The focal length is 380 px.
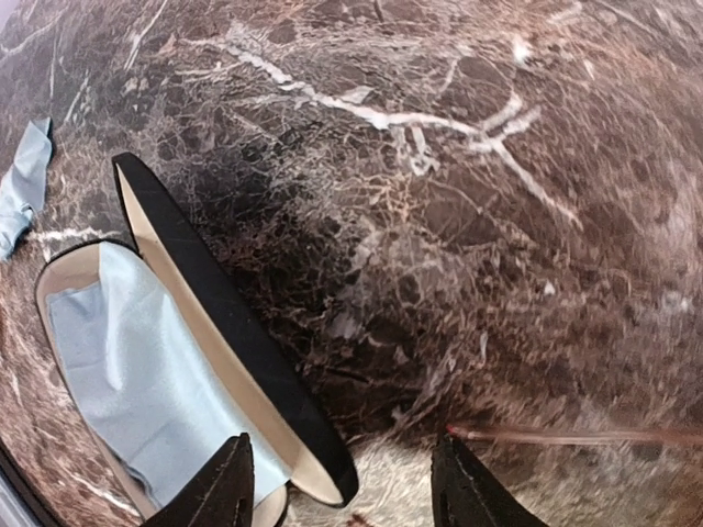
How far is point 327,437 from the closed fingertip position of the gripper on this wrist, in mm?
7

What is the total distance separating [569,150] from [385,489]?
0.151 metres

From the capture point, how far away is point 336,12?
157 mm

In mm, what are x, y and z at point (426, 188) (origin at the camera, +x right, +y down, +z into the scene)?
(32, -29, 138)

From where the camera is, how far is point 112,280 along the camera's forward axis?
154 mm

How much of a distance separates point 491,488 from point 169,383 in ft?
0.426

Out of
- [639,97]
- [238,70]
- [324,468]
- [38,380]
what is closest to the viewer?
[324,468]

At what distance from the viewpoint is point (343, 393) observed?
0.140m

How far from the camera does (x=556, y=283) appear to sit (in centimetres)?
12.0

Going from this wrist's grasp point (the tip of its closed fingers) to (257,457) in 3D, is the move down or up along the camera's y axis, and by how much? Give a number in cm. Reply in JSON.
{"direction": "down", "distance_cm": 2.2}

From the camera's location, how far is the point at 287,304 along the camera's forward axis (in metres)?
0.151

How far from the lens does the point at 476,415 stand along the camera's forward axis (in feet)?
0.409

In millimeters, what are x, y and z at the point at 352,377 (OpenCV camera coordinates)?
(4, 43, 140)

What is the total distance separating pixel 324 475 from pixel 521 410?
7.5 centimetres

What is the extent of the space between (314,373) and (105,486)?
0.572ft

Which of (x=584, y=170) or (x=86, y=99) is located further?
(x=86, y=99)

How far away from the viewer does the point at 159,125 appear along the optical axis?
0.603 feet

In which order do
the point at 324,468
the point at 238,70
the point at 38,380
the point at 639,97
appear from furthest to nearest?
the point at 38,380 → the point at 238,70 → the point at 639,97 → the point at 324,468

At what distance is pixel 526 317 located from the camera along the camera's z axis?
12.3 cm

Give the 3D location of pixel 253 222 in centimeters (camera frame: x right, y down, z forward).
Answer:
(-3.8, -1.8, 15.9)

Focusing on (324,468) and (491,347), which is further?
(491,347)

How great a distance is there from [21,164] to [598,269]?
0.354 metres

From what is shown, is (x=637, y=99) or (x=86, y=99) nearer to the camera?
(x=637, y=99)

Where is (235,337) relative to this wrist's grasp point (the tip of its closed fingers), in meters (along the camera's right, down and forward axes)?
(-0.030, -0.032, 0.007)

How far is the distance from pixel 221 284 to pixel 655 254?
0.508 feet

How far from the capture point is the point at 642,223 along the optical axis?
0.111 metres

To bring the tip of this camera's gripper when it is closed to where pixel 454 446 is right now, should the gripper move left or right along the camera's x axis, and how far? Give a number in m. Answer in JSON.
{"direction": "right", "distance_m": 0.028}
